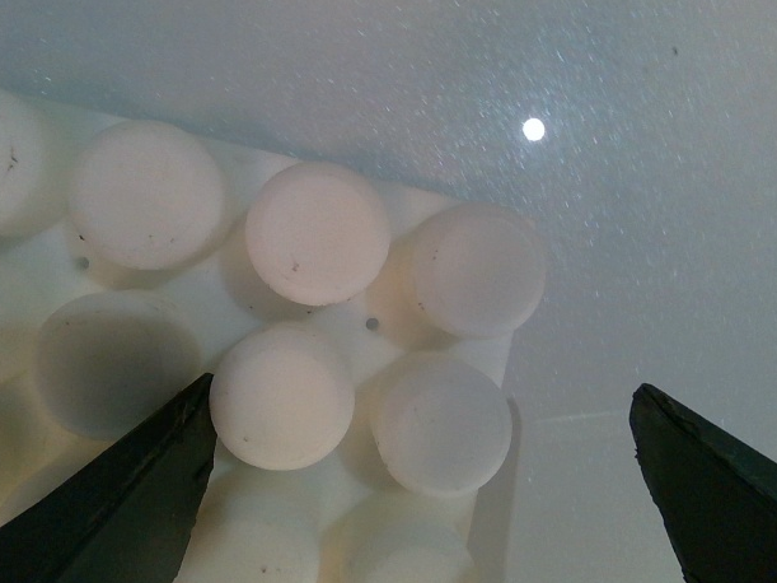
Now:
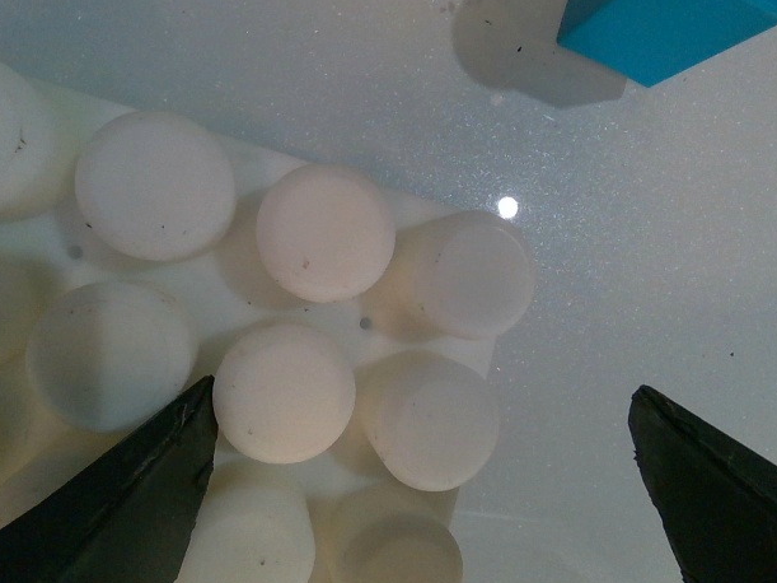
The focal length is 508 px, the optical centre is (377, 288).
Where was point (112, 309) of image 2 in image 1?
moved
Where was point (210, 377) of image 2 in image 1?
on the gripper
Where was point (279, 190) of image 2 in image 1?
moved
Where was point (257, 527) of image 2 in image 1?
moved
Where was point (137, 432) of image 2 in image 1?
on the gripper
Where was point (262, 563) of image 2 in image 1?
moved
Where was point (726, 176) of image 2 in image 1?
out of view
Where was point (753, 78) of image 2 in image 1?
out of view
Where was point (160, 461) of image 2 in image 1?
on the gripper
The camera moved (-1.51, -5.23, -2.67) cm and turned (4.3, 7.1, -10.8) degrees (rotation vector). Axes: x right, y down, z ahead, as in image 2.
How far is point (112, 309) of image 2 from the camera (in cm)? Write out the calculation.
Same point in image 1: it moved, so can't triangulate
Estimated depth ≈ 8.9 cm
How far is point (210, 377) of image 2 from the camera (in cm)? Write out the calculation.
Same point in image 1: it moves with the camera, so can't triangulate
Estimated depth ≈ 10.4 cm
